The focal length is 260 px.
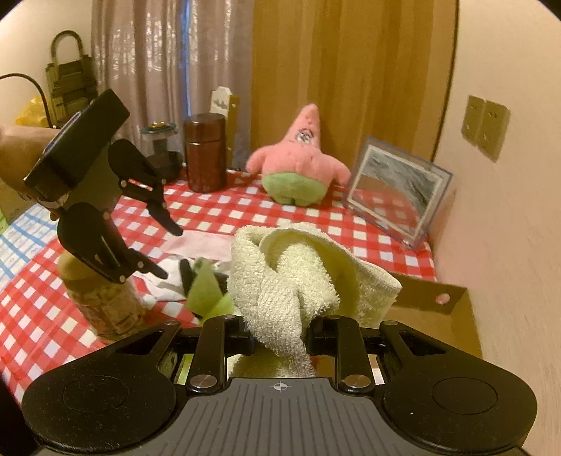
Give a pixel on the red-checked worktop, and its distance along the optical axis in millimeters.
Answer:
(217,210), 585 millimeters

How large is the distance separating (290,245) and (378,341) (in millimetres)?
56

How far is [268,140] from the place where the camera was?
67.7 cm

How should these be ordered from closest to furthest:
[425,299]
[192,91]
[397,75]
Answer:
[425,299]
[397,75]
[192,91]

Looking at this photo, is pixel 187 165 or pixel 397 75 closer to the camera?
pixel 397 75

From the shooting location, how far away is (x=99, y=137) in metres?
0.142

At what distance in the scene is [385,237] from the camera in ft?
1.710

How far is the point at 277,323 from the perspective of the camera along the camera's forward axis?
0.092 m

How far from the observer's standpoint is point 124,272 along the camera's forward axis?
21.7cm

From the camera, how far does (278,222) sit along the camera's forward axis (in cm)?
55.3

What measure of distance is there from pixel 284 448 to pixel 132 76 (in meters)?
2.157

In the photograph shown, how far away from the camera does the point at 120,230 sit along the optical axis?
50.8 centimetres

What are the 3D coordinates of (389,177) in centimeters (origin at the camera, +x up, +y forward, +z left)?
(13.8, 50.6, -23.0)

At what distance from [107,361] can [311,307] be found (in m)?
0.074

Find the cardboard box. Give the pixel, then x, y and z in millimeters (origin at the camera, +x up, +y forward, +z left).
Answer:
(435, 309), at (-106, 359, -250)

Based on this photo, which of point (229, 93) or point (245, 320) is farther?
point (229, 93)

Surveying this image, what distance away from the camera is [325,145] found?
0.641 metres

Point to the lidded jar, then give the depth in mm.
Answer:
(105, 302), 263 mm

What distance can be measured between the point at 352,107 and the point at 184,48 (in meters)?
1.393

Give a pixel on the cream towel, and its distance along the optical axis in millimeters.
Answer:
(298, 277), 106 millimeters

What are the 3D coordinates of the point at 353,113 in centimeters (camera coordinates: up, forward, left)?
(31.8, 57.1, -18.0)
